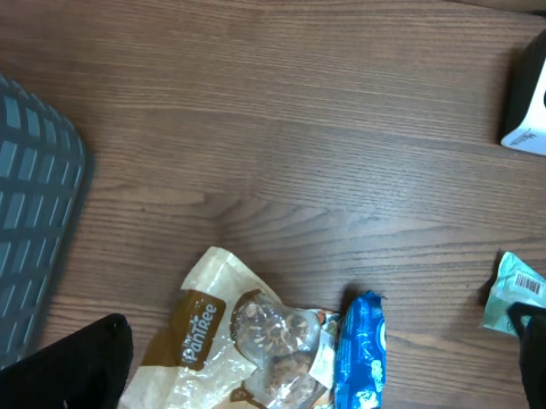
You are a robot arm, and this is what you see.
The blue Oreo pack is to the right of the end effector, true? Yes.
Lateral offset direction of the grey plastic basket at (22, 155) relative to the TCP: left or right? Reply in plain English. From what I can see, left.
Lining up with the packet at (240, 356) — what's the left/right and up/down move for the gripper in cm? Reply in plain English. Move 7.7 centimetres left and 21.0 centimetres down.
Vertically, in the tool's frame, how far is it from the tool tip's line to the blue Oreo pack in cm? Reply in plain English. 20.6 centimetres down.
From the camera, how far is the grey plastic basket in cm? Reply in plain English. I'd estimate 26.8 centimetres.
